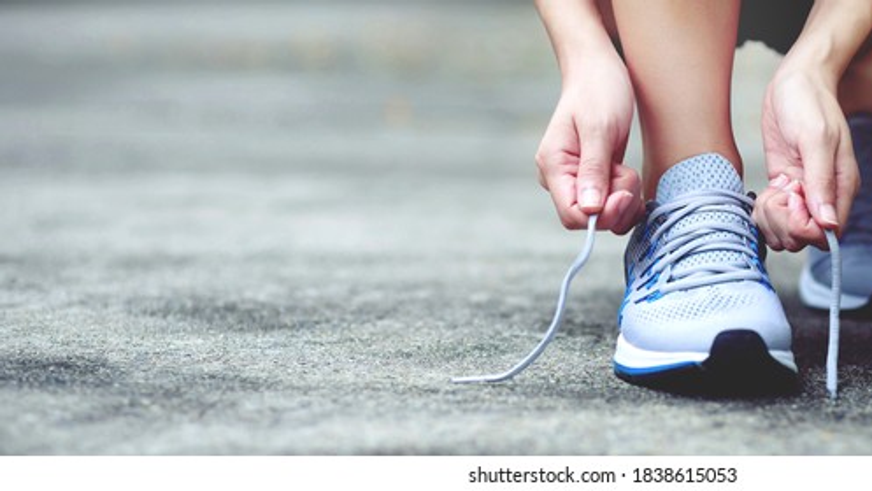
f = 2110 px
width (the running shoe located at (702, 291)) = 9 cm
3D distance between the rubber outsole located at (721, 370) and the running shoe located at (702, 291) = 6 cm
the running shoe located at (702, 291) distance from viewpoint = 120 cm
